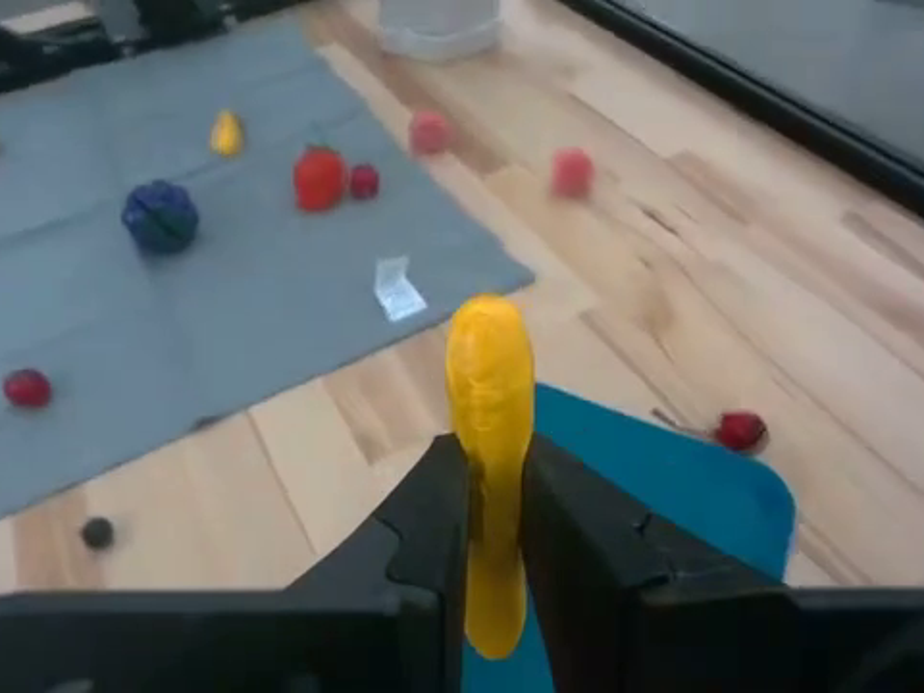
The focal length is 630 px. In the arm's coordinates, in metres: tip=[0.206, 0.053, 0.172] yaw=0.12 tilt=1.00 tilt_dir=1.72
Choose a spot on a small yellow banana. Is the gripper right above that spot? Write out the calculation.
Small yellow banana: at (491, 374)
Spot straight below the gripper: (491, 455)
Offset right in the image: about 0.000 m
Offset up in the image: about 0.006 m
Image right, in the arm's axes = (cos(yaw), sin(yaw)) = (cos(0.12), sin(0.12)) = (0.993, 0.120)
Image up, in the arm's axes = (-sin(yaw), cos(yaw)) = (-0.120, 0.993)
Move = offset right * image right + offset up * image up = 0.000 * (0.993, 0.120) + 0.006 * (-0.120, 0.993) = (-0.001, 0.006) m
Goal = tip + move = (0.206, 0.053) + (-0.001, 0.006) = (0.205, 0.059) m
Distance to move = sqrt((-0.001)^2 + 0.006^2) = 0.006 m
Lined up (within 0.02 m)? 0.006 < 0.02, so yes
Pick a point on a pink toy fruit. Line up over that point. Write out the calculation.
Pink toy fruit: at (572, 162)
Spot straight below the gripper: (491, 455)
Offset right in the image: about 0.080 m
Offset up in the image: about 0.322 m
Image right, in the arm's axes = (cos(yaw), sin(yaw)) = (cos(0.12), sin(0.12)) = (0.993, 0.120)
Image up, in the arm's axes = (-sin(yaw), cos(yaw)) = (-0.120, 0.993)
Move = offset right * image right + offset up * image up = 0.080 * (0.993, 0.120) + 0.322 * (-0.120, 0.993) = (0.041, 0.329) m
Goal = tip + move = (0.206, 0.053) + (0.041, 0.329) = (0.247, 0.382) m
Distance to move = sqrt(0.041^2 + 0.329^2) = 0.332 m
Lined up already (within 0.02 m)? 0.332 >= 0.02, so no
